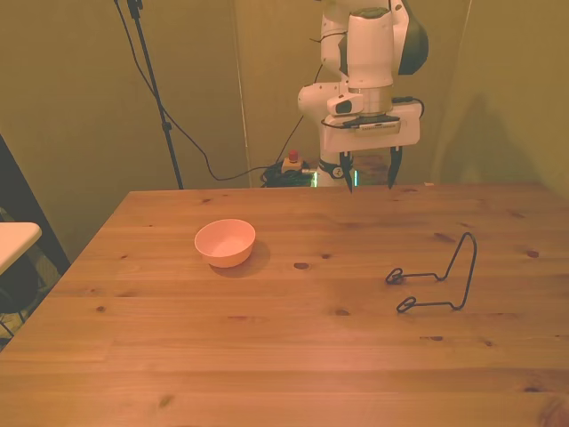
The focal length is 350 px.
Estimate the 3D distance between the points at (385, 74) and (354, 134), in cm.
12.6
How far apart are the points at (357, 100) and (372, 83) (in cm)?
4.0
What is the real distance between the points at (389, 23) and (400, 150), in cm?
24.1
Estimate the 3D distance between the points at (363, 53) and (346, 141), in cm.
16.7
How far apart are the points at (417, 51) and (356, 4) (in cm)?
23.0
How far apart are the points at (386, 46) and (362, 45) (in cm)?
4.2
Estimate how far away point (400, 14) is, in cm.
73.4
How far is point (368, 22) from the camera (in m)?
0.60
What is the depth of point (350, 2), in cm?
81.3
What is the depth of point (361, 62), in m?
0.63
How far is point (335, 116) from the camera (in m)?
0.68
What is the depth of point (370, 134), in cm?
71.2
